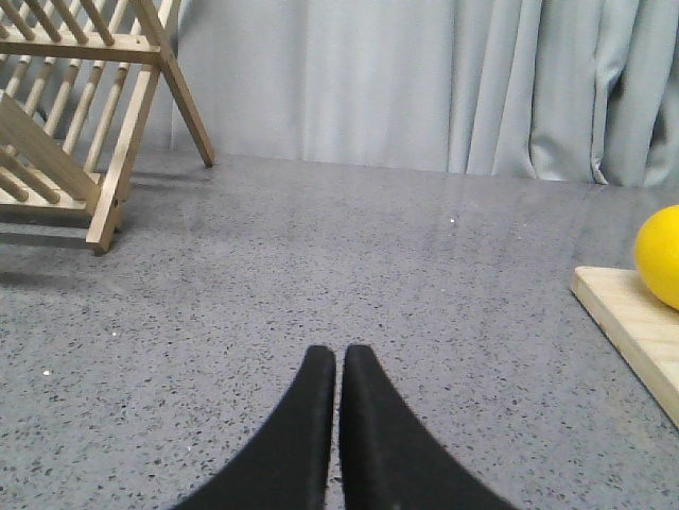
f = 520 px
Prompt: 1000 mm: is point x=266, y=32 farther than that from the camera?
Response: Nope

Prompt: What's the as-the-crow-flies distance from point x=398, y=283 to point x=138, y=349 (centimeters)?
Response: 17.9 cm

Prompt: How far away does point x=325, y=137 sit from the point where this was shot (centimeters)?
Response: 70.3 cm

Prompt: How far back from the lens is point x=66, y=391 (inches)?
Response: 9.8 in

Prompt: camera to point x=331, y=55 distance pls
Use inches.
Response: 26.2 in

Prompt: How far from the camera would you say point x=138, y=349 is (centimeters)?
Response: 28.4 cm

